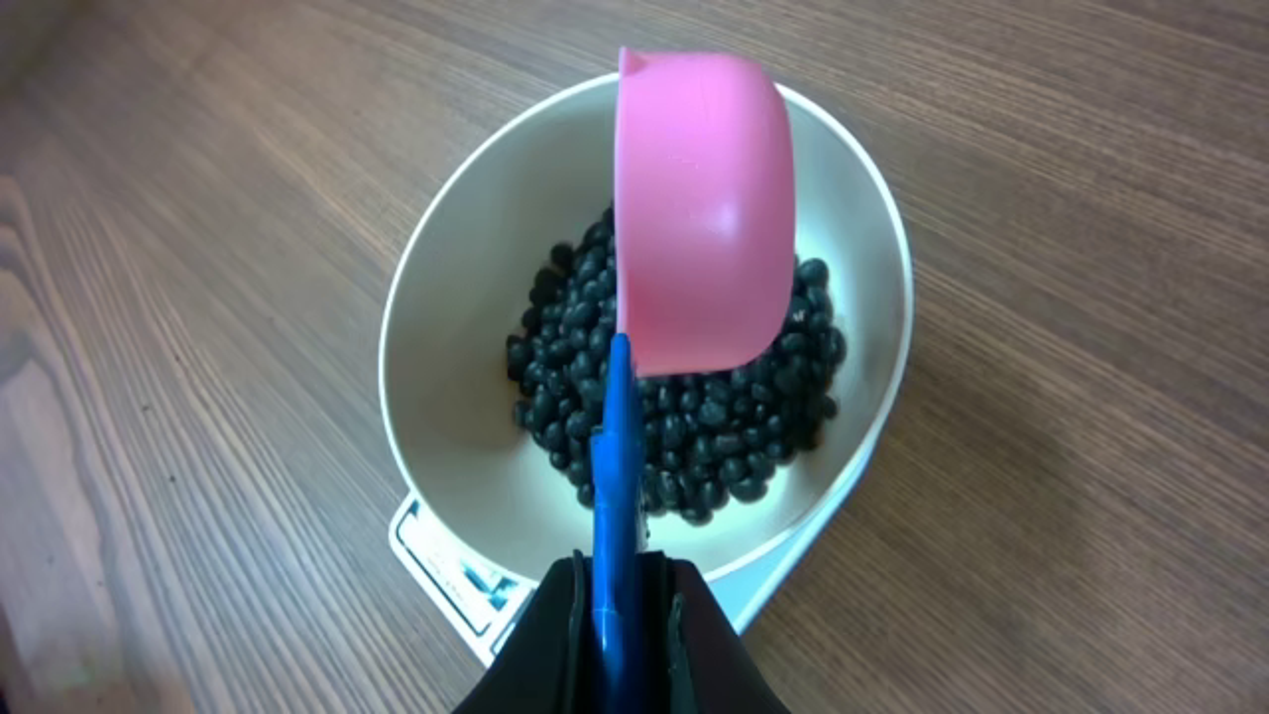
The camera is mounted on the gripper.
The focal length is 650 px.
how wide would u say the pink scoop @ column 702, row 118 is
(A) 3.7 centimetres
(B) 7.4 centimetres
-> (A) 3.7 centimetres
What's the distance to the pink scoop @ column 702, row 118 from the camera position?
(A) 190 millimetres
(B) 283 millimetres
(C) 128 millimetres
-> (C) 128 millimetres
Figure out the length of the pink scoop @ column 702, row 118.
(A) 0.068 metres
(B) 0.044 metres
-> (A) 0.068 metres
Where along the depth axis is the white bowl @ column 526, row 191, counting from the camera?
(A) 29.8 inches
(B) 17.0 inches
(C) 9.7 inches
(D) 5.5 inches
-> (C) 9.7 inches
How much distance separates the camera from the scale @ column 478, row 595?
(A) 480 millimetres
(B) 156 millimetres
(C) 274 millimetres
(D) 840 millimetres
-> (C) 274 millimetres
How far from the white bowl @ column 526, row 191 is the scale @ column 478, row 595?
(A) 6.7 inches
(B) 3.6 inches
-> (A) 6.7 inches
